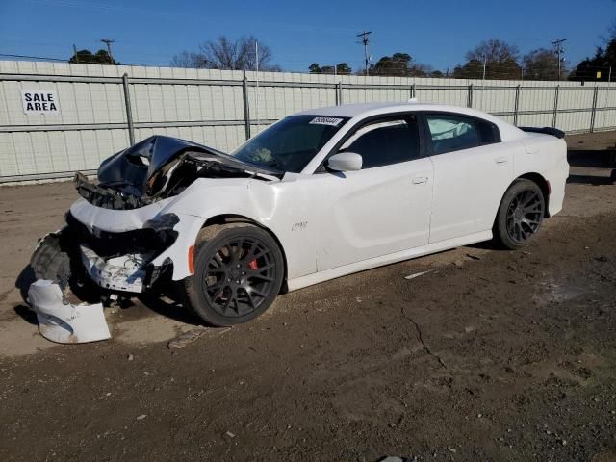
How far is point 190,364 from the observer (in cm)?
327

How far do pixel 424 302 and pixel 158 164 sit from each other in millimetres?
2487

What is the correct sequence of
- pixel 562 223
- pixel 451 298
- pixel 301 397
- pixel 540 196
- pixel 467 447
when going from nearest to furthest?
pixel 467 447
pixel 301 397
pixel 451 298
pixel 540 196
pixel 562 223

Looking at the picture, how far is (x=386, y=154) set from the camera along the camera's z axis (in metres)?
4.48

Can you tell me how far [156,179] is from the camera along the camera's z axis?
12.4 ft

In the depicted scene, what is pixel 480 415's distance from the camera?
2637 mm

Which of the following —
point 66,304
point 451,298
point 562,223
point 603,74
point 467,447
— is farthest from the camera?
point 603,74

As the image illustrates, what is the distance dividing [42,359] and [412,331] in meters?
2.64

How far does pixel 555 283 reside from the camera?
15.1 feet

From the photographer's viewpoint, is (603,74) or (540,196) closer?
(540,196)

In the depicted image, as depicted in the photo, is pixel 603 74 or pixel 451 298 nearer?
pixel 451 298

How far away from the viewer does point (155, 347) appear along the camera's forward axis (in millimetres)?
3514

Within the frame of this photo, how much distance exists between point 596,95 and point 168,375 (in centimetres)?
2803

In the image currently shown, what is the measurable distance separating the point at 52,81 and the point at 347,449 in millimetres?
11851

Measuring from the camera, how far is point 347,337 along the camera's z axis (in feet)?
11.8

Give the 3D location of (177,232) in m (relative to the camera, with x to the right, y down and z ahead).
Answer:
(-0.91, 0.01, 3.41)

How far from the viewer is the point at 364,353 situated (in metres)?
3.35

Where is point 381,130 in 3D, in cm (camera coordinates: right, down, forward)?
(68, -93, 452)

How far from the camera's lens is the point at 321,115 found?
187 inches

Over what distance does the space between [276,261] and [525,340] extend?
1.92m

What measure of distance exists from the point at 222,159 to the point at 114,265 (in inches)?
45.0

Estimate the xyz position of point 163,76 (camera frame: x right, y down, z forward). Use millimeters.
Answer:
(-3791, -4043, 12781)

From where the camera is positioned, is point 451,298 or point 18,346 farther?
point 451,298
